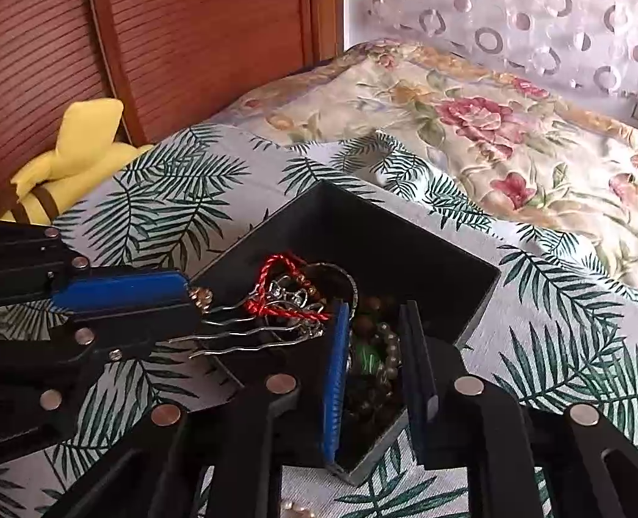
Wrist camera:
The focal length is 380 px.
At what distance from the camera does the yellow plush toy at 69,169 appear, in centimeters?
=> 52.9 cm
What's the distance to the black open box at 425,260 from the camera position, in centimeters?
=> 20.6 cm
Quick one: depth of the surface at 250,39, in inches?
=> 38.7 in
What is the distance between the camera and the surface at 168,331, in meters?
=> 0.134 m
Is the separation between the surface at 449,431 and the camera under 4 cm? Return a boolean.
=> false
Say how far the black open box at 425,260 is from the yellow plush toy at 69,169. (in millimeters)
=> 606 mm
